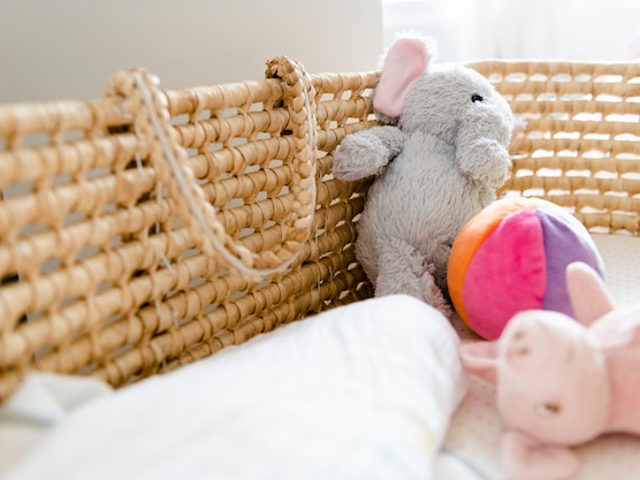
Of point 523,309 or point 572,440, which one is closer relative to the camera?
point 572,440

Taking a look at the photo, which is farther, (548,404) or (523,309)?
(523,309)

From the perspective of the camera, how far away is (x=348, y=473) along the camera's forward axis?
1.34ft

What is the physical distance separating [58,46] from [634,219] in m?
0.84

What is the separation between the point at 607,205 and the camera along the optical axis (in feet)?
3.36

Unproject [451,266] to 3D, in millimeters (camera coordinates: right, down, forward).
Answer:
(138, 28, 715)

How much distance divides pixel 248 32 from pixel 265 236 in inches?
15.7

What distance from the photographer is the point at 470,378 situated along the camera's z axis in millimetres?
625

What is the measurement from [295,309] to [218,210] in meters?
0.16

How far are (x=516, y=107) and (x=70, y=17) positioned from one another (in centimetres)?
63

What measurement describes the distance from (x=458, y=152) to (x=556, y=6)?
0.64 metres

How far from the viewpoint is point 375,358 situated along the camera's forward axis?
1.73 ft

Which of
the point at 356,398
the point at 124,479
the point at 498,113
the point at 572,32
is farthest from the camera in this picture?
the point at 572,32

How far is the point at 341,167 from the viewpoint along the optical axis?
0.77m

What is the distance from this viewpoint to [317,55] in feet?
3.43

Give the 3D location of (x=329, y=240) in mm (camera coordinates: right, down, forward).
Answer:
(12, 0, 809)

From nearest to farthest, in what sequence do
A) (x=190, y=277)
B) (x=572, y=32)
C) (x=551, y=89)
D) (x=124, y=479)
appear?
1. (x=124, y=479)
2. (x=190, y=277)
3. (x=551, y=89)
4. (x=572, y=32)

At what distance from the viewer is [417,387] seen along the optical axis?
1.68 ft

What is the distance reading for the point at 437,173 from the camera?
79 cm

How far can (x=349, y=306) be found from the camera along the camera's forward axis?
0.61 meters

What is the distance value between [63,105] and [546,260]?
45cm

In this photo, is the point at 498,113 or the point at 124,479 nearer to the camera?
the point at 124,479

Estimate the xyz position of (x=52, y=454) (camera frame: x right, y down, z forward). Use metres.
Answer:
(-0.15, 0.12, 0.39)
